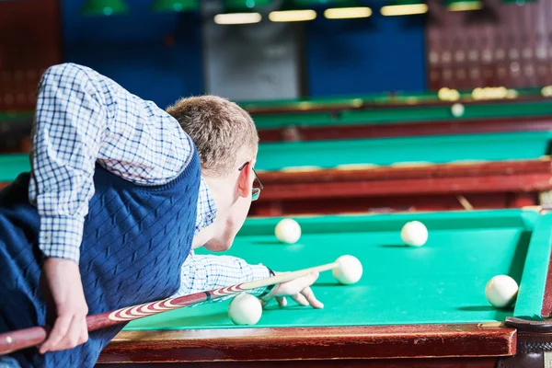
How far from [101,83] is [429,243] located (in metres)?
1.60

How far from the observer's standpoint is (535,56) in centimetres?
1102

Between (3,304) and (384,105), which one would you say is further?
(384,105)

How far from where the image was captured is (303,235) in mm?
2961

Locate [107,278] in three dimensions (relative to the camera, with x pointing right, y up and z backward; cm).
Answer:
(-30, -17, -150)

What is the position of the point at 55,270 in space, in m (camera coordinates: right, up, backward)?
(-0.34, -0.13, -1.28)

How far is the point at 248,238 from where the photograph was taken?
2.94 meters

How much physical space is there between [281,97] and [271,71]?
0.38 meters

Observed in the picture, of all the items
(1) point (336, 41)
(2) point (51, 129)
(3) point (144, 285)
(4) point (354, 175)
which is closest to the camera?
(2) point (51, 129)

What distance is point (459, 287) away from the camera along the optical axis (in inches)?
79.6

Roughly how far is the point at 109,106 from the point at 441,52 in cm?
1020

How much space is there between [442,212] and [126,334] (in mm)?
1719

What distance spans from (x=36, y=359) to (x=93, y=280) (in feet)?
0.54

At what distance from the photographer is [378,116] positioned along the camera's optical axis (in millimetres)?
6645

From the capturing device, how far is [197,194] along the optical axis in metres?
1.55

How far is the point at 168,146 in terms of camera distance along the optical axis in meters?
1.43

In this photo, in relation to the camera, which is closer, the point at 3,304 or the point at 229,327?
the point at 3,304

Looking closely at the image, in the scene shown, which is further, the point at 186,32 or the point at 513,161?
the point at 186,32

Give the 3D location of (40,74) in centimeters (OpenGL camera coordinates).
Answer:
(-333, 155, -1178)

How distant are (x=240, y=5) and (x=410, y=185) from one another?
3955 millimetres

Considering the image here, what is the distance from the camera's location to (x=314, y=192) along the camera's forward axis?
12.9 ft

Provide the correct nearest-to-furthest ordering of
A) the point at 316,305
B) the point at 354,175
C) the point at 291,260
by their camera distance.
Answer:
the point at 316,305
the point at 291,260
the point at 354,175

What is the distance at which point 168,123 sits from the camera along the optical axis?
1451 mm
